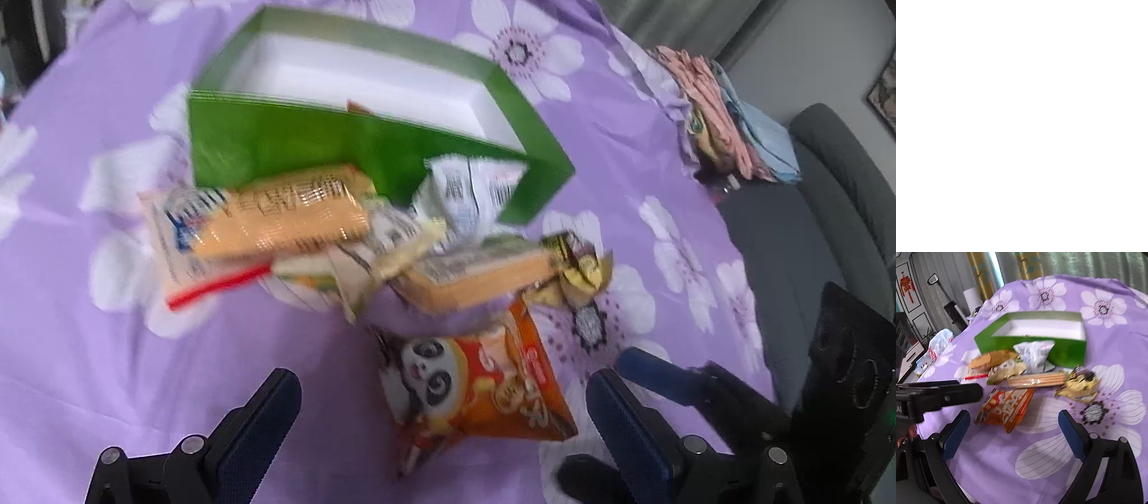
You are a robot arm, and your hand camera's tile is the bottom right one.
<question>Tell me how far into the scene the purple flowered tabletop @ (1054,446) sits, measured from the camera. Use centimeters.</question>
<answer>about 14.4 centimeters</answer>
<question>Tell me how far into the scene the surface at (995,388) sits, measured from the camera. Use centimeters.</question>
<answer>about 23.4 centimeters</answer>
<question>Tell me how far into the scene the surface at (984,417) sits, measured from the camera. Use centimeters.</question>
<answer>about 16.8 centimeters</answer>
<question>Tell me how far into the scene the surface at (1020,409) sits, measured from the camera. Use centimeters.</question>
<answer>about 15.2 centimeters</answer>
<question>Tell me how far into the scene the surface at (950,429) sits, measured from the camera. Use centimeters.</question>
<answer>about 7.2 centimeters</answer>
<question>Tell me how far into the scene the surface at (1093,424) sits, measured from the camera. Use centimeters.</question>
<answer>about 15.1 centimeters</answer>
